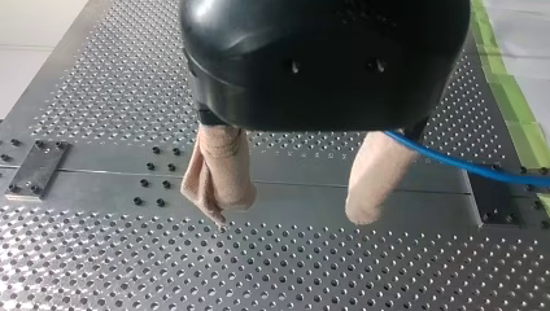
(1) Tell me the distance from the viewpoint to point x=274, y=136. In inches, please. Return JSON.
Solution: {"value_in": 22.7}
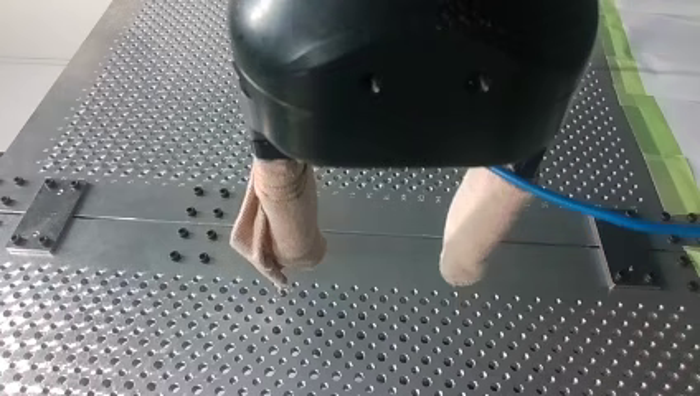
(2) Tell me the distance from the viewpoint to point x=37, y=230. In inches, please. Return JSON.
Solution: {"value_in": 21.1}
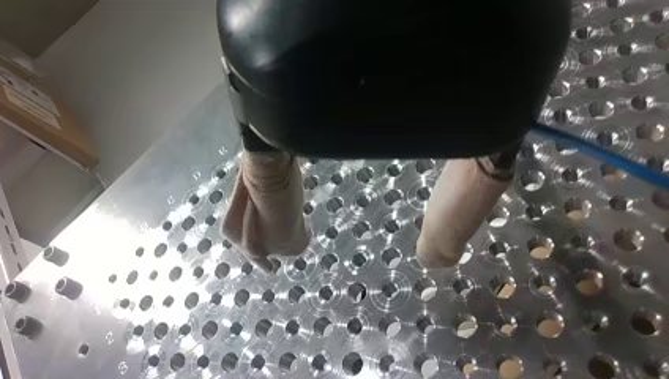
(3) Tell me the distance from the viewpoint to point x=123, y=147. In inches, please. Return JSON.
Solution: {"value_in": 56.9}
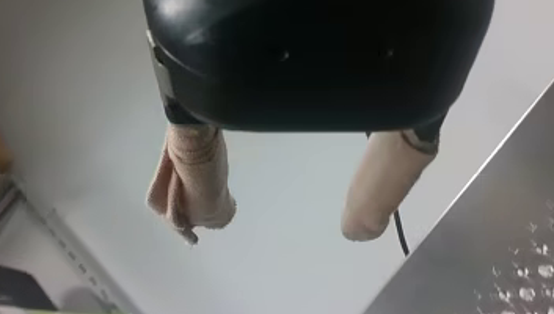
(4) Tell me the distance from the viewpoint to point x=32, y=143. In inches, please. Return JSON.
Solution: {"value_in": 54.5}
